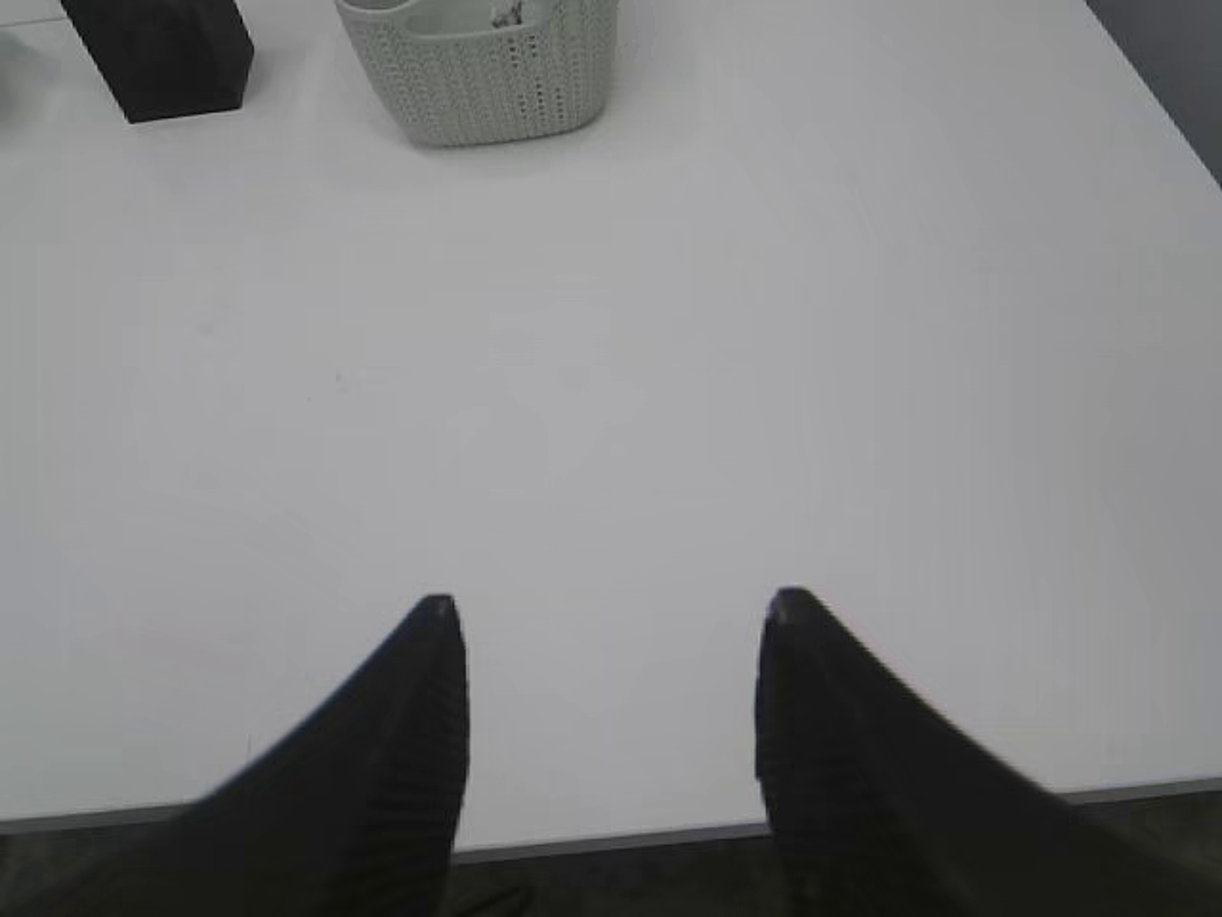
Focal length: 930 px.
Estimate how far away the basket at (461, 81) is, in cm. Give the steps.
Real size ≈ 13.2 cm
Edges: (367, 72), (610, 72)
Size in pixels = 610 − 367 = 243 px
Depth = focal length × real size / size in pixels = 930 × 13.2 / 243 = 50.5 cm
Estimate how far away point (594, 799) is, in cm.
32.3
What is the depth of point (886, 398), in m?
0.413
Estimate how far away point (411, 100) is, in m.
0.517
